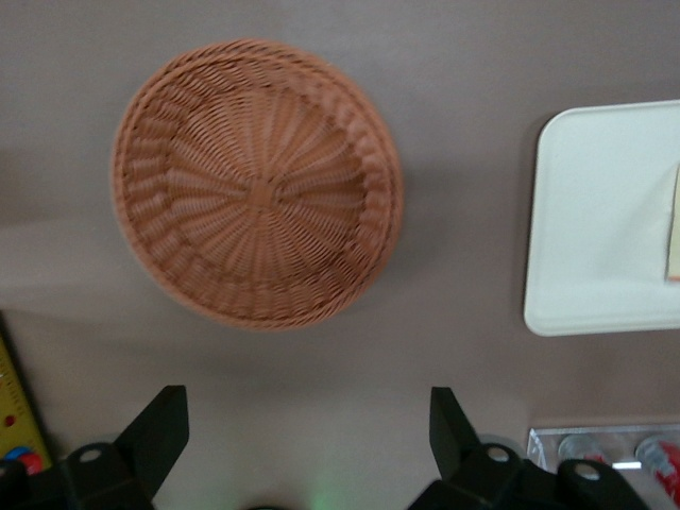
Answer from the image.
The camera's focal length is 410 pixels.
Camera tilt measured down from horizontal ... 69°
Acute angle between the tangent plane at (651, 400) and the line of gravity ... 90°
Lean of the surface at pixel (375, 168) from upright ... 29°
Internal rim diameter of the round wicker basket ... 272 millimeters
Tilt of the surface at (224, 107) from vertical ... 88°
